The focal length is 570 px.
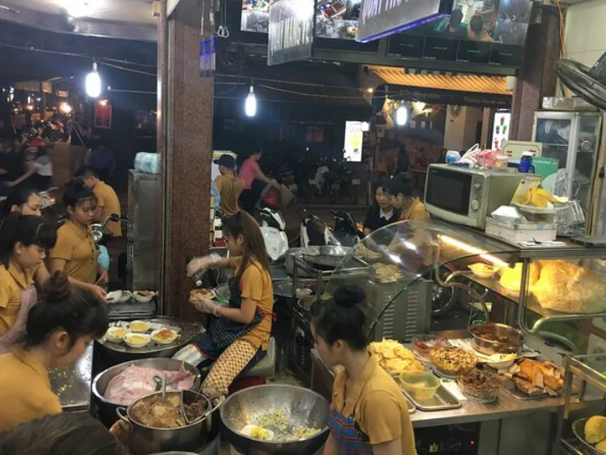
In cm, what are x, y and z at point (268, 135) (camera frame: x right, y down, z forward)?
(-112, -297, 1852)

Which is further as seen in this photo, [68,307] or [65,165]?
[65,165]

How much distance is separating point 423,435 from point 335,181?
15474 millimetres

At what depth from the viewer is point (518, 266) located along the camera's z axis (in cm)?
353

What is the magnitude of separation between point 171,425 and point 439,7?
2597 mm

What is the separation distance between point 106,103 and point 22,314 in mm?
13986

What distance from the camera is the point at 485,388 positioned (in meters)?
3.32

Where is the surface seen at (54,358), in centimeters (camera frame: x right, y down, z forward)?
(-103, 54, 239)

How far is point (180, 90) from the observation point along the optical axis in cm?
558

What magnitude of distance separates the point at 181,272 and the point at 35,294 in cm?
218

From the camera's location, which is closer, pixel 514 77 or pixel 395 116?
pixel 514 77

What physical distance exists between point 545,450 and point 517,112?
14.7 feet

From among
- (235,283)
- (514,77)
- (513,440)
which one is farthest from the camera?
(514,77)

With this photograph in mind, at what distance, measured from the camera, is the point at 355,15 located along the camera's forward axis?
24.4 ft

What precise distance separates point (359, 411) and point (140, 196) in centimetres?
452

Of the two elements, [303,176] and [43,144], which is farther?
[303,176]

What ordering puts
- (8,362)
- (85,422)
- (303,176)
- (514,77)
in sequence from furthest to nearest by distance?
(303,176)
(514,77)
(8,362)
(85,422)

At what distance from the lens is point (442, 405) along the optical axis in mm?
3261

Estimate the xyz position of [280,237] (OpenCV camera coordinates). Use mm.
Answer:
(-277, 128, 7193)

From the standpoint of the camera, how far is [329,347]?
2.63 m

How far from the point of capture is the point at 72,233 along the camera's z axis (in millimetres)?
4942

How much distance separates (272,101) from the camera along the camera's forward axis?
1677 cm

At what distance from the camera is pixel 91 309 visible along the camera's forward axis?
246 cm
